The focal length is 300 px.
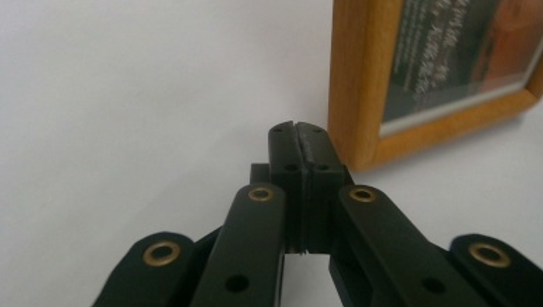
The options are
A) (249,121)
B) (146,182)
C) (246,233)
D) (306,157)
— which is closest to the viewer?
(246,233)

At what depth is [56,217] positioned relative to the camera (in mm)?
116

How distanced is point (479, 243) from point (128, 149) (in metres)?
0.130

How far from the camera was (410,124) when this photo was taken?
0.421 ft

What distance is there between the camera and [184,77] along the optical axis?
0.158 m

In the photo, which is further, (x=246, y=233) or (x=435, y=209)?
(x=435, y=209)

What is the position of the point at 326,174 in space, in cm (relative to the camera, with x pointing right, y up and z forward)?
(1.5, -0.6, 8.1)

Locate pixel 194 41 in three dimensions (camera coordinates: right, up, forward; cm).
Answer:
(-4.4, 6.4, 17.2)

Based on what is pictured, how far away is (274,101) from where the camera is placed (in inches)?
6.13

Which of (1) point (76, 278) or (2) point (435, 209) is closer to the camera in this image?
(1) point (76, 278)

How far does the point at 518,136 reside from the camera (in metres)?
0.152

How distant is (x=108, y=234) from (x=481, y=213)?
154 mm

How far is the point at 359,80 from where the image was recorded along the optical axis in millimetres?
105

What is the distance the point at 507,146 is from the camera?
0.488 ft

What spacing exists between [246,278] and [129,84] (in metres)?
0.132

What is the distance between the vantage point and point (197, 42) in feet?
0.563

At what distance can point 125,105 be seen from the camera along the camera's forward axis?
145 millimetres

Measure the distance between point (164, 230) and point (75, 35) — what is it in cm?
12.4

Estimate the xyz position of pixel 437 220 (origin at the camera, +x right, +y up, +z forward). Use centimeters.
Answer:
(7.1, -2.9, 12.9)

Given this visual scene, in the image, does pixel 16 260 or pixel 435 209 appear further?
pixel 435 209

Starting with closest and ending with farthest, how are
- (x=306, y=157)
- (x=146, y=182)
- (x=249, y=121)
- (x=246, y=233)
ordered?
(x=246, y=233) < (x=306, y=157) < (x=146, y=182) < (x=249, y=121)

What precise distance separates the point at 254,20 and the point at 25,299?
0.172 metres

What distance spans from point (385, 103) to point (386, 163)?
0.129 feet
